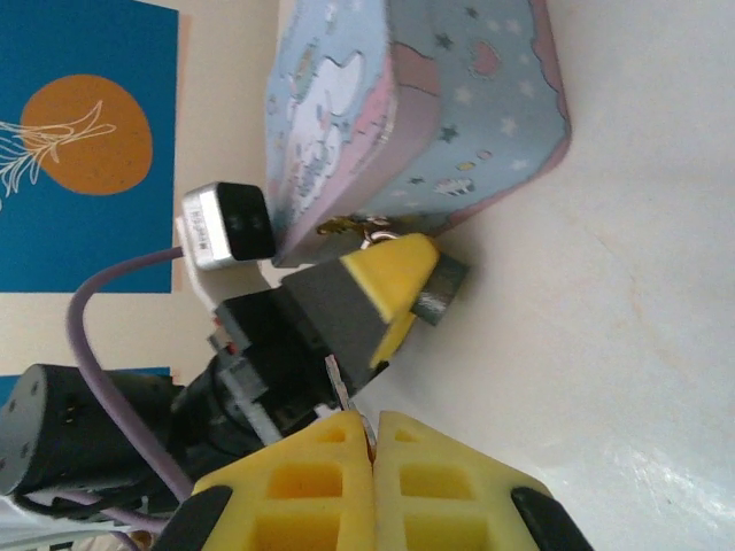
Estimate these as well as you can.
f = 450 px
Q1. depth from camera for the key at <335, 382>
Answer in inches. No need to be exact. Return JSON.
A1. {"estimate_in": 8}

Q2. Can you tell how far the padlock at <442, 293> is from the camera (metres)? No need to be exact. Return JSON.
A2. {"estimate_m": 0.20}

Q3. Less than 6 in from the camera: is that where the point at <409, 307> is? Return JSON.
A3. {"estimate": false}

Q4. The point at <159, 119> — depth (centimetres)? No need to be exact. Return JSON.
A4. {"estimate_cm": 65}

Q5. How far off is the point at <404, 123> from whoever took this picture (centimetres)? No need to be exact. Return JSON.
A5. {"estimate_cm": 14}

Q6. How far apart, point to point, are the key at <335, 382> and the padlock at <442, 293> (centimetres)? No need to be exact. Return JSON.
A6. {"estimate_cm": 6}

